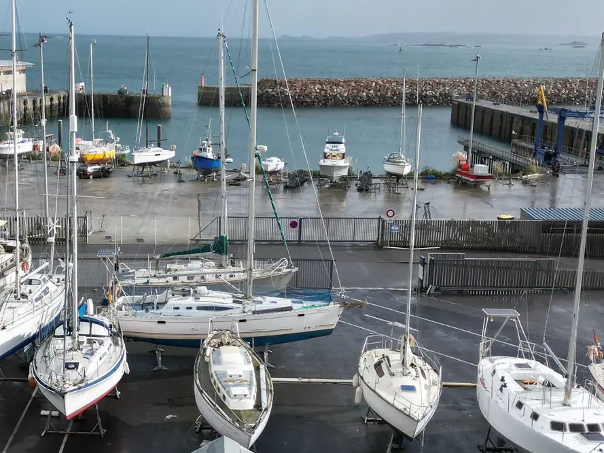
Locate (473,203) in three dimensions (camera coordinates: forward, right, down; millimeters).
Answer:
(51911, 10290, -1337)

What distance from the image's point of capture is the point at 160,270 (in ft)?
92.2

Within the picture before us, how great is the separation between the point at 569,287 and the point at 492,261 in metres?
3.55

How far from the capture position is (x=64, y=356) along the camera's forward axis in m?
19.7

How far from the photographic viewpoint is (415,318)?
29.3 metres

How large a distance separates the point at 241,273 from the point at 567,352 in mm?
10394

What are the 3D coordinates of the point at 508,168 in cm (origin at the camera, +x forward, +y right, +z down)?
(6709, 1590, -446)

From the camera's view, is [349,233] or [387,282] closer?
[387,282]

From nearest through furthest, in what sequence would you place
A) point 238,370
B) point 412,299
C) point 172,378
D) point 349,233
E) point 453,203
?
point 238,370, point 172,378, point 412,299, point 349,233, point 453,203

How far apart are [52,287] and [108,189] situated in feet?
89.3

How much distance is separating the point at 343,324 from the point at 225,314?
5.72 m

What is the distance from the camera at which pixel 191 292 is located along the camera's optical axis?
2535 centimetres

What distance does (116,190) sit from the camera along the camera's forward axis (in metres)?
51.6

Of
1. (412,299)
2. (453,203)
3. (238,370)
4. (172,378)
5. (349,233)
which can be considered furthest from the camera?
(453,203)

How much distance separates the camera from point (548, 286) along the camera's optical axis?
33.0 m

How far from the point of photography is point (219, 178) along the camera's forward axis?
5685 centimetres

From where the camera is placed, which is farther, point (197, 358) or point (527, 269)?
point (527, 269)

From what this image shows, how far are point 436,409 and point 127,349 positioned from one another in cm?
1023

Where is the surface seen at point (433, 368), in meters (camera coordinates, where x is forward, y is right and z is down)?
(22.14, 3.41, 3.74)

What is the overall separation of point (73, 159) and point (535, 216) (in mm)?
24667

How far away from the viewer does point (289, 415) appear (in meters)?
21.7

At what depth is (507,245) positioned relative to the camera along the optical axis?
39083 mm
